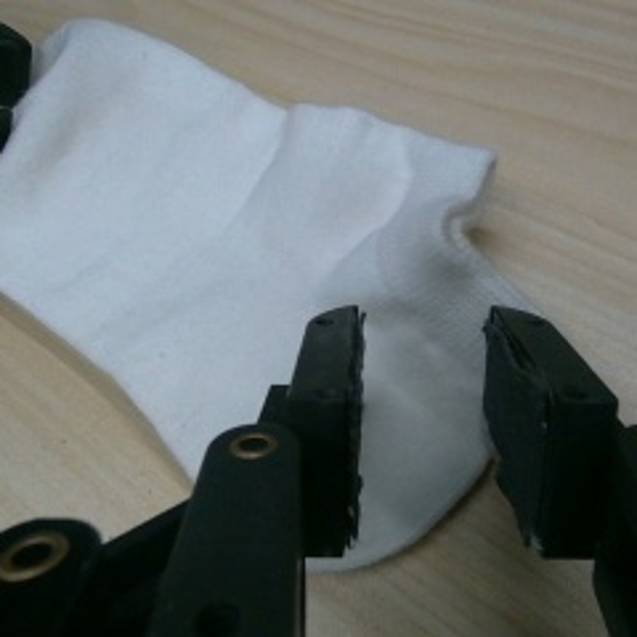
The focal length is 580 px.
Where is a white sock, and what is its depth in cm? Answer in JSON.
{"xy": [184, 216], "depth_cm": 13.8}
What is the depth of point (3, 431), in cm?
13.4
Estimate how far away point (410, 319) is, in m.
0.102
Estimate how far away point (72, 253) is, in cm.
14.0
